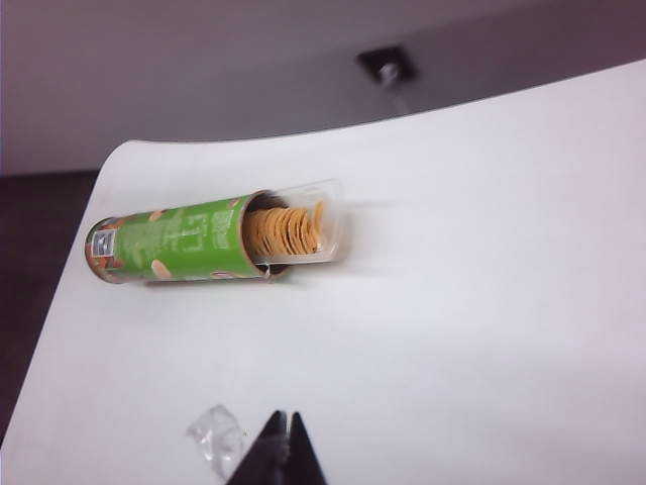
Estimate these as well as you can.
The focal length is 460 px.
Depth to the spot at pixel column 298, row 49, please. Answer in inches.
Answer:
About 32.8 inches from the camera.
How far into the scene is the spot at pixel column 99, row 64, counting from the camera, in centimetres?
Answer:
It's 105.9 centimetres away.
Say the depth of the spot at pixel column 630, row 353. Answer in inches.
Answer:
It's roughly 9.6 inches from the lens.
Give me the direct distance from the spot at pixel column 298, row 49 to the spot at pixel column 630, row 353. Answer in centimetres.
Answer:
Around 74.9 centimetres.
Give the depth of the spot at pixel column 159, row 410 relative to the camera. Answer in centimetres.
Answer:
Approximately 41.4 centimetres.
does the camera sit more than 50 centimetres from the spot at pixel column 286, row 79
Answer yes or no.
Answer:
yes
